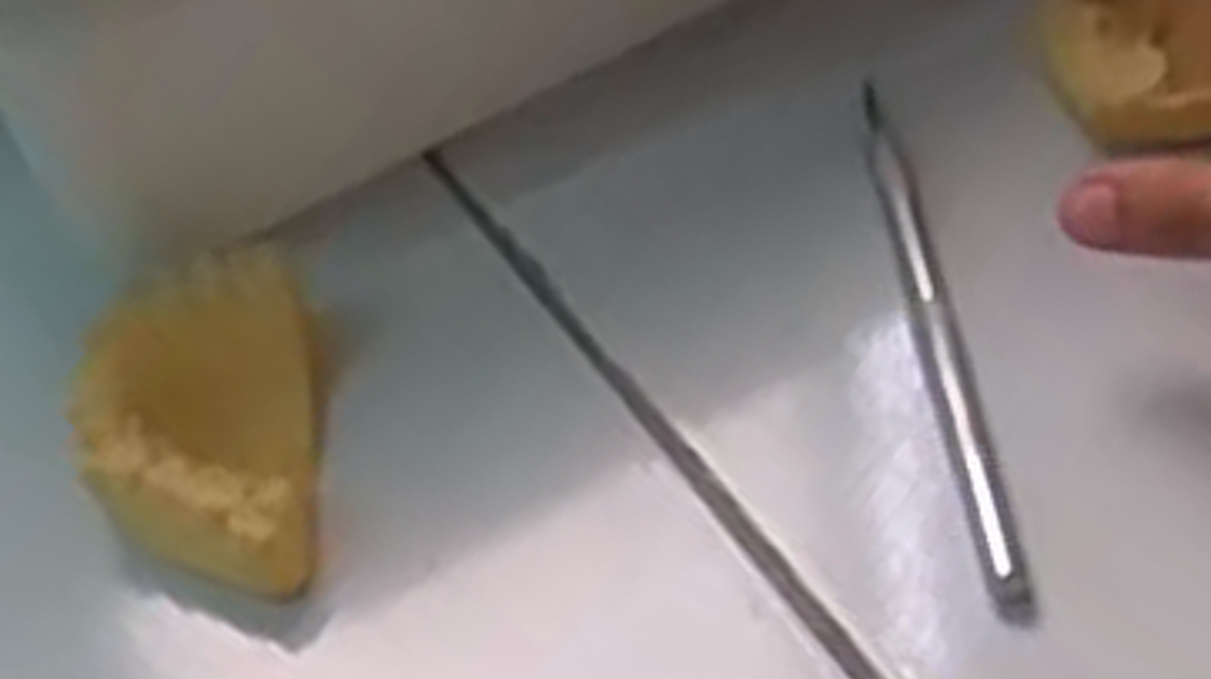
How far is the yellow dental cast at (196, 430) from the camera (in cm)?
41.8
